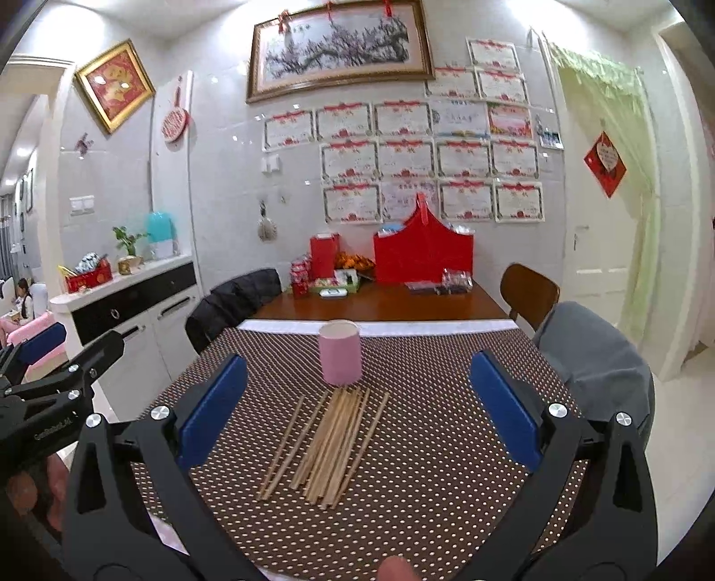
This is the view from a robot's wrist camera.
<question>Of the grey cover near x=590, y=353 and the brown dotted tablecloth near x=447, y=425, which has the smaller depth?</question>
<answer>The brown dotted tablecloth</answer>
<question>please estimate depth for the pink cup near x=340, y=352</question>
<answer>Approximately 496 mm</answer>
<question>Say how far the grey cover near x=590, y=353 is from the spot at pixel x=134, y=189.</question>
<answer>Approximately 2179 mm</answer>
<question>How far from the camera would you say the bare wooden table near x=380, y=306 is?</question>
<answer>Approximately 917 mm</answer>
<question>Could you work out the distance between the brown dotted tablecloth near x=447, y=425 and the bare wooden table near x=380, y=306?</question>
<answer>Approximately 558 mm</answer>
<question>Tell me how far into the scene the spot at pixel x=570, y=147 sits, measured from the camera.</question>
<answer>Approximately 1018 mm</answer>
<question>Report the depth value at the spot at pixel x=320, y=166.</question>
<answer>Approximately 1242 mm</answer>
